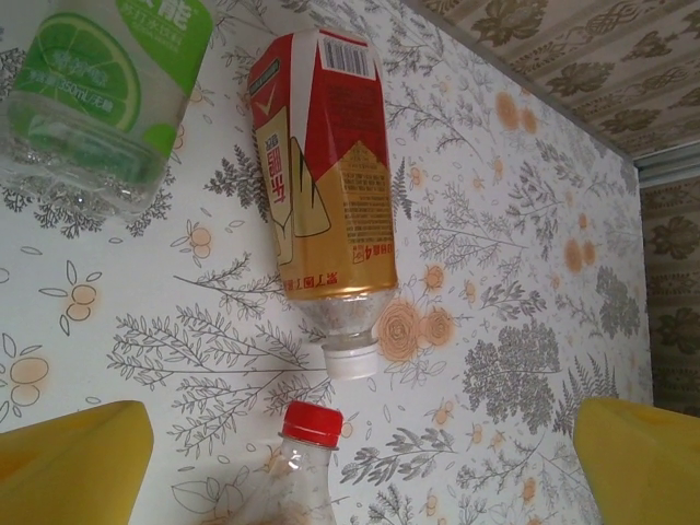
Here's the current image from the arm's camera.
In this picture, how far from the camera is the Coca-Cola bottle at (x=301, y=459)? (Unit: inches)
9.7 inches from the camera.
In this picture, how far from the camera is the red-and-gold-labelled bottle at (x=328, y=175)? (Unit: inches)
8.3 inches from the camera.
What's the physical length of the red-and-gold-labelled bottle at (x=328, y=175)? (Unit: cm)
It's 17.9 centimetres long.
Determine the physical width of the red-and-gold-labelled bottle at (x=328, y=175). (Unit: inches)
I'd say 2.5 inches.
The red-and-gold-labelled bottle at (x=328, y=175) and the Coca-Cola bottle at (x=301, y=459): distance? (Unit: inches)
Just about 6.4 inches.
